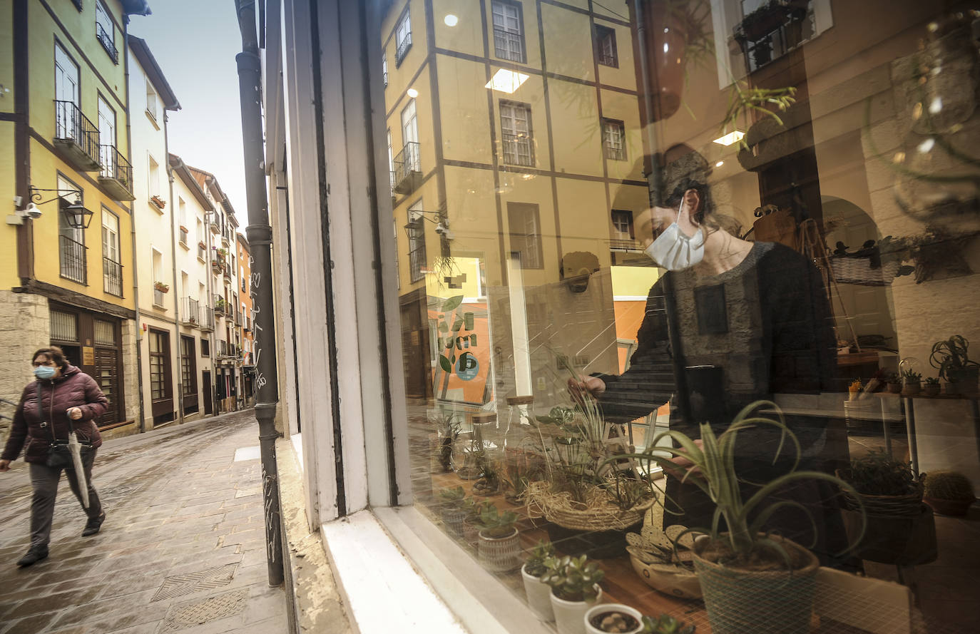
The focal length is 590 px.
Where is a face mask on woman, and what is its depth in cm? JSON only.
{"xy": [677, 247], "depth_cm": 124.4}
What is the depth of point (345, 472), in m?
1.880
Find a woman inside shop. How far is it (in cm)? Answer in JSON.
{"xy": [731, 355], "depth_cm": 115.3}
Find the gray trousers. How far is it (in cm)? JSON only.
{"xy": [49, 493], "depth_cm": 489.8}
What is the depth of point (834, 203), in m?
1.220
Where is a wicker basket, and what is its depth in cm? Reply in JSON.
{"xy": [580, 510], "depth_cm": 161.9}
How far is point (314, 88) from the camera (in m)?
1.902
